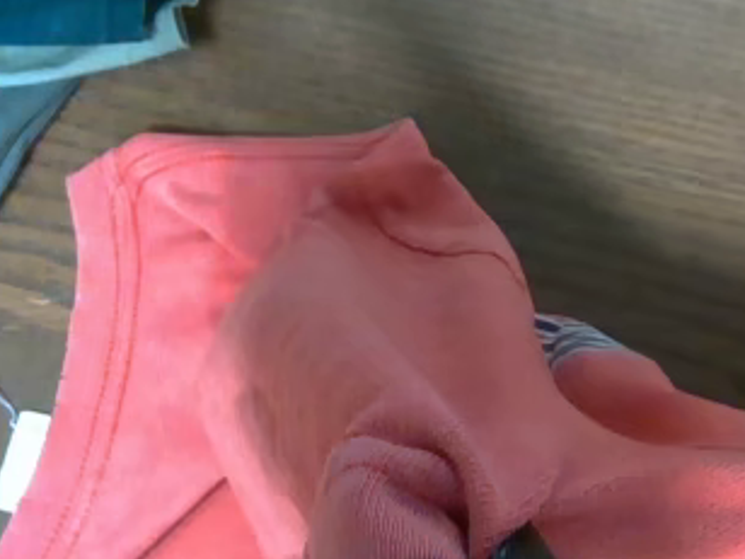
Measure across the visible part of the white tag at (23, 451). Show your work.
Physical size ≈ 3.2 cm
Edge pixels: (4, 509), (36, 413)
Size in pixels = sqrt((36 - 4)^2 + (509 - 413)^2) = 101 px
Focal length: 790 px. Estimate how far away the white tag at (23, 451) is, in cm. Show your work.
Depth = focal length * physical size / size in pixels = 790 * 3.2 / 101 = 25.0 cm
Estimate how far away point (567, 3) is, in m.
0.342
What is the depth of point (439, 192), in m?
0.285
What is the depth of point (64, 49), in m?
0.251
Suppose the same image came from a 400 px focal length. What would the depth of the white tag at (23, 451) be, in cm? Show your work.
Depth = focal length * physical size / size in pixels = 400 * 3.2 / 101 = 12.7 cm
